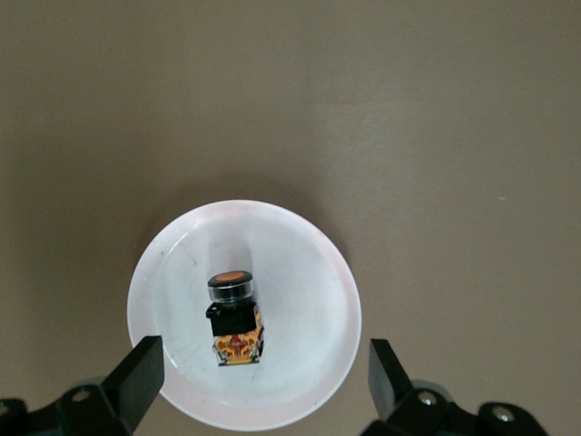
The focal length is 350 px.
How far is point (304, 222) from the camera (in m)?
0.264
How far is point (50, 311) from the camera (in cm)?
30.1
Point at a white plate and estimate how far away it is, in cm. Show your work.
Pixel: (307, 297)
Opposite edges: (186, 213), (305, 415)
Apparent span = sqrt((305 - 186)^2 + (415 - 213)^2) = 234 px
Actual span ≈ 18.3 cm
Depth = focal length * actual span / apparent span = 350 * 18.3 / 234 = 27.4 cm
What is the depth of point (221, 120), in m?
0.279
